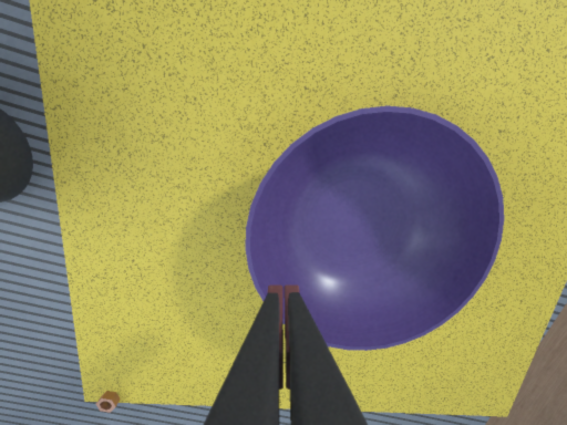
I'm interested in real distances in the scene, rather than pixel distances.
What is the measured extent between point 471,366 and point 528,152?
0.700 feet

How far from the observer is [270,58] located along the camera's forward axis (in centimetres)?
18.5

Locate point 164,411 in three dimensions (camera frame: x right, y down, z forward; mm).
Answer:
(-122, 203, 270)

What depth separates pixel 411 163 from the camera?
0.626 ft

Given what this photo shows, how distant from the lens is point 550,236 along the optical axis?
0.759 ft

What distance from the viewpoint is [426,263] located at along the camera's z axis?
20.8cm

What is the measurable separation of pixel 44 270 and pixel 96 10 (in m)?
0.20

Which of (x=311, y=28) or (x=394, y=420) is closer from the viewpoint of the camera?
(x=311, y=28)

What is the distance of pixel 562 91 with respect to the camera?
198 mm

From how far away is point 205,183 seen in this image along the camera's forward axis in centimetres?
20.7

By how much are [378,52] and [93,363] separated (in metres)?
0.36

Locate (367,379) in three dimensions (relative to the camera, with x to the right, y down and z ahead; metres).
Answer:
(0.085, 0.169, 0.268)

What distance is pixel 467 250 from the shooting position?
0.19m

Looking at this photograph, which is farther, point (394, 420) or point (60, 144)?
point (394, 420)

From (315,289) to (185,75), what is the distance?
0.611ft

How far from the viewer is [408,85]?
0.634 ft

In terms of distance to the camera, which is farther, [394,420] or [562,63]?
[394,420]
